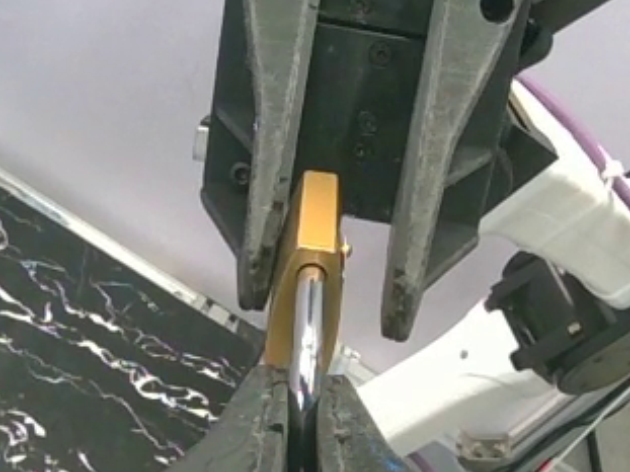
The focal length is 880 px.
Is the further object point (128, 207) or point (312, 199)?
point (128, 207)

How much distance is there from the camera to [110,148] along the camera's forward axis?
34.84 inches

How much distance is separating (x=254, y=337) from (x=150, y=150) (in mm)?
221

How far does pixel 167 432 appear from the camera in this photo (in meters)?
0.787

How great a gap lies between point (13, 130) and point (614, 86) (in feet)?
1.925

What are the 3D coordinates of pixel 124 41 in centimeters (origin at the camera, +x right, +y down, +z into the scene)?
(-17.4, -17.7, 81.3)

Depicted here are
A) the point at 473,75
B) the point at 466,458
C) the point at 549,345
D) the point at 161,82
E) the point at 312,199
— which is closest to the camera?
the point at 312,199

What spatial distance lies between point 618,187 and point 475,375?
0.182 metres

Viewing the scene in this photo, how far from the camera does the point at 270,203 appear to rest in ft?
0.586

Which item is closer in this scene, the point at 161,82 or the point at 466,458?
the point at 161,82

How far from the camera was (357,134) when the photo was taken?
238 mm

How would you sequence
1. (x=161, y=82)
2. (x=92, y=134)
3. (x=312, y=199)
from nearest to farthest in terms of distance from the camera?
(x=312, y=199)
(x=161, y=82)
(x=92, y=134)

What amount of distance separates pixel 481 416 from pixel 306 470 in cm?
48.8

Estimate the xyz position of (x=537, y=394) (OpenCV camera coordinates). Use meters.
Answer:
(0.147, 0.104, 0.571)

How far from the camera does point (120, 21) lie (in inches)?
31.56

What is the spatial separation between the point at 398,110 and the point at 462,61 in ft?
0.136

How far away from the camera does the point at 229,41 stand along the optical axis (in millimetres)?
227

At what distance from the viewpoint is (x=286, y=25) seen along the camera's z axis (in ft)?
0.649

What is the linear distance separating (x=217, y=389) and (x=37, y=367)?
0.176m

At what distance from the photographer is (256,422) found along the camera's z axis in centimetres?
11.3

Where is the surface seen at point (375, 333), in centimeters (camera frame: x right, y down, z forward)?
(6.5, 10.5, 93.5)

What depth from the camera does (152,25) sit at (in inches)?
31.33

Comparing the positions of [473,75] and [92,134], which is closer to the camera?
[473,75]
